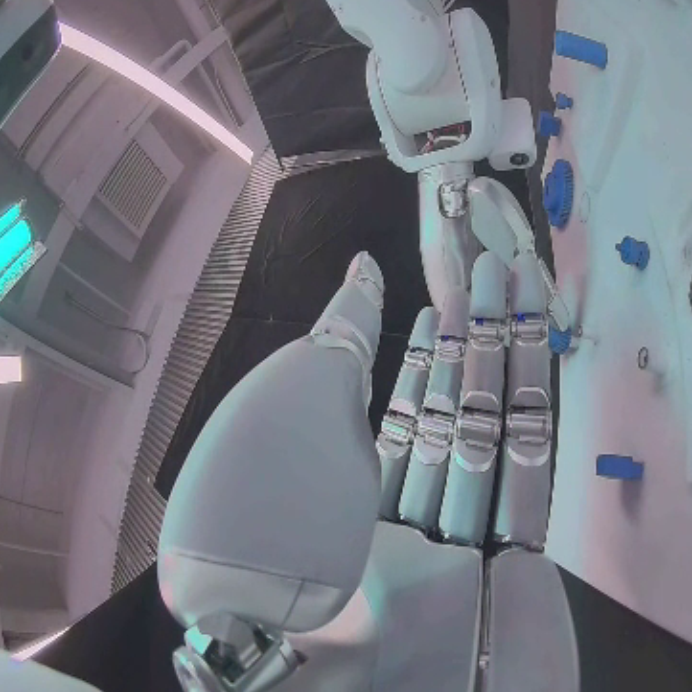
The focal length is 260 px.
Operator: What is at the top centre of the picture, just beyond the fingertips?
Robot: It is part of another white robot arm.
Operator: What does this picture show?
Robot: It shows a pale robotic hand in the foreground, with another robot arm and a light-coloured table holding small blue parts beyond it.
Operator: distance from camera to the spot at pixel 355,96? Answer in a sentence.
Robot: Looking through the camera, the spot at pixel 355,96 is about 97 cm away.
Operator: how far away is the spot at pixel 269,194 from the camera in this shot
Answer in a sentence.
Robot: The picture puts the spot at pixel 269,194 at a depth of 140 cm.
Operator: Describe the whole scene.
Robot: A jointed robotic hand with a thumb and four fingers fills the middle of the view, and a second white robot arm is above it. On the right, blue parts are spread out on a pale surface. Dark sheeting lies behind the hand, and a pale wall or ceiling with bright lights is on the left.
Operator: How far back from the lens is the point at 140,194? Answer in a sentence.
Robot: Measured from the camera, the point at 140,194 is 164 cm away.
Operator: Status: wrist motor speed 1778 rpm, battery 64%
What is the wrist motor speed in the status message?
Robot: 1778 rpm
